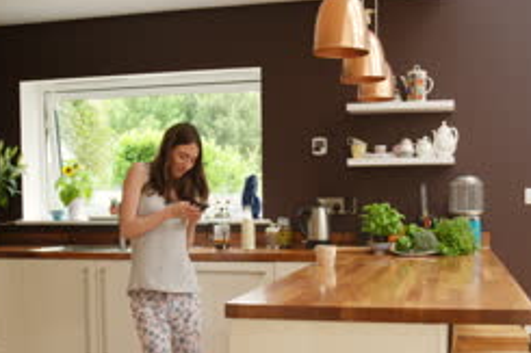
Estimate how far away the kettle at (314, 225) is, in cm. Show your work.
Edges: (314, 204), (314, 246)
Physical size ~ 23.0 cm
Size in the image = 246 - 204 = 42 px
Focal length ~ 800 px
Depth = focal length * physical size / size in the image = 800 * 23.0 / 42 = 438.1 cm
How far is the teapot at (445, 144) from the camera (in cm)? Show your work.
Edges: (445, 121), (445, 161)
Physical size ~ 21.3 cm
Size in the image = 161 - 121 = 40 px
Depth = focal length * physical size / size in the image = 800 * 21.3 / 40 = 426.0 cm
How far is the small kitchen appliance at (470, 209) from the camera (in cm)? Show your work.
Edges: (475, 175), (475, 245)
Physical size ~ 38.2 cm
Size in the image = 245 - 175 = 70 px
Depth = focal length * physical size / size in the image = 800 * 38.2 / 70 = 436.6 cm
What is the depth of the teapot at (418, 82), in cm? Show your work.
Edges: (416, 64), (416, 101)
Physical size ~ 19.9 cm
Size in the image = 101 - 64 = 37 px
Depth = focal length * physical size / size in the image = 800 * 19.9 / 37 = 430.3 cm
